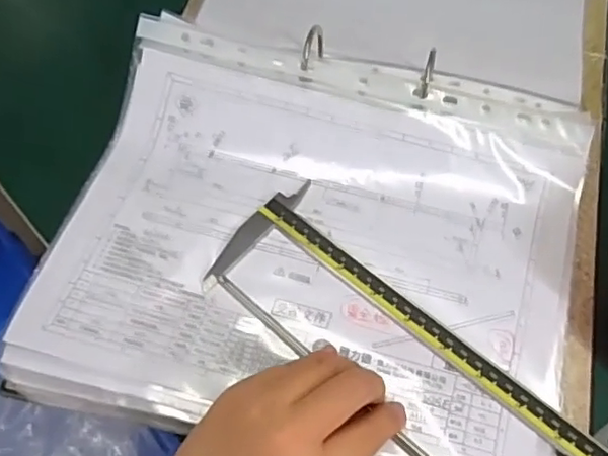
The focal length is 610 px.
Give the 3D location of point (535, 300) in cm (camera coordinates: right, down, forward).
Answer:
(13.7, 4.3, 34.6)

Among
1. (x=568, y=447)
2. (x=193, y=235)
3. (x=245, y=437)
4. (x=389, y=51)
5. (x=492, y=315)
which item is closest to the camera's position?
(x=245, y=437)

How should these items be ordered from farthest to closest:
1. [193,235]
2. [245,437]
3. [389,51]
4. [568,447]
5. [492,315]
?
[389,51], [193,235], [492,315], [568,447], [245,437]

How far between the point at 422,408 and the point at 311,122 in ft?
0.65

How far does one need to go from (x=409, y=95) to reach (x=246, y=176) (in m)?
0.12

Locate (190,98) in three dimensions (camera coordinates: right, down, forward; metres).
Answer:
(-0.073, -0.084, 0.421)

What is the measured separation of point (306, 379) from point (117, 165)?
0.690 ft

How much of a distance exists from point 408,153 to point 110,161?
195mm

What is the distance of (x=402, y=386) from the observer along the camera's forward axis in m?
0.33

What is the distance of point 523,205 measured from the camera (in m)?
0.38

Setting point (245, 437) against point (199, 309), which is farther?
point (199, 309)

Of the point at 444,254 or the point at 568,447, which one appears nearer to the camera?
the point at 568,447

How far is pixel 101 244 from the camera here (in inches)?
15.18

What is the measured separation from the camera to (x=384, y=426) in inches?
11.58

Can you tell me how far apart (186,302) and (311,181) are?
110 mm

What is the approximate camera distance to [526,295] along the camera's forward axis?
0.35 meters

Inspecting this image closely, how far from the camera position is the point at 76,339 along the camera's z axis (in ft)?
1.16

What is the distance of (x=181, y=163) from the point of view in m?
0.41

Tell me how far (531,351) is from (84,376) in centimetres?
24.9

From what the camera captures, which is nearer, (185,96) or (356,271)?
(356,271)

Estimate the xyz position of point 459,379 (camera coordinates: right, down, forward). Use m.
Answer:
(0.087, 0.085, 0.330)

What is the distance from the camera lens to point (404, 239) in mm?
376

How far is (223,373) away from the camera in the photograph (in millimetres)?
339
